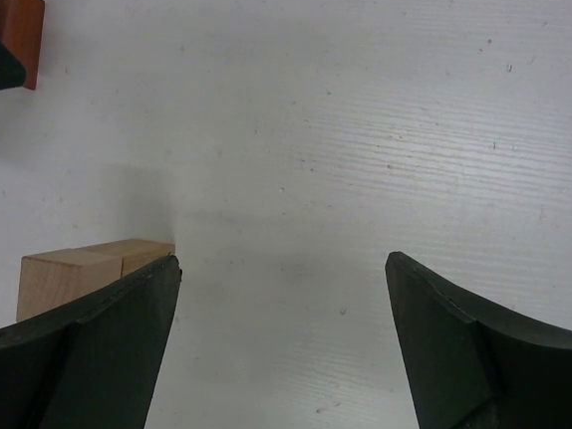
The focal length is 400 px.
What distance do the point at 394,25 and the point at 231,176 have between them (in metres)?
0.131

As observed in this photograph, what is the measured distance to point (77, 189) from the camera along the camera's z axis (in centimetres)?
26.2

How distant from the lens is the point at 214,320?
249 mm

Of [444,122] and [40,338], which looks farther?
[444,122]

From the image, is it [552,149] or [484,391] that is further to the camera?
[552,149]

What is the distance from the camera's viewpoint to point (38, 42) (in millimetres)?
261

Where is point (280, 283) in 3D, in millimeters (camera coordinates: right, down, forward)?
(-3, 42, 242)

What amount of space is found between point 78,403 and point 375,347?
0.184 meters

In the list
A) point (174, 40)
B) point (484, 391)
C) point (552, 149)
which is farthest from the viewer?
point (174, 40)

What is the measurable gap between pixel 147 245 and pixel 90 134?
86mm

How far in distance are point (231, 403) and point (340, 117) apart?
0.190 m

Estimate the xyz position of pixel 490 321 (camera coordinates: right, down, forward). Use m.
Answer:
(0.042, 0.022, 0.079)

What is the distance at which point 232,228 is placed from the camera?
0.806ft

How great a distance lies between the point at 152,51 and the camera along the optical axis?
0.251 meters

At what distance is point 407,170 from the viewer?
0.745 ft

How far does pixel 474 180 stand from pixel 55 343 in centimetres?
21.5

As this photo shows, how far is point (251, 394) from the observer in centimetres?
24.7

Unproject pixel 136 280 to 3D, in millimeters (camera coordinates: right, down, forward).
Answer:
(-43, 19, 115)

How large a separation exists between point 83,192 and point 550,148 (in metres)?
0.286

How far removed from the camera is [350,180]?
9.16 inches

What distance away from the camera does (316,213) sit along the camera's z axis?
23.7cm

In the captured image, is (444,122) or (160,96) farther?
(160,96)

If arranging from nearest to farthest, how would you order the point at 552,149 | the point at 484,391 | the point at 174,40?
1. the point at 484,391
2. the point at 552,149
3. the point at 174,40
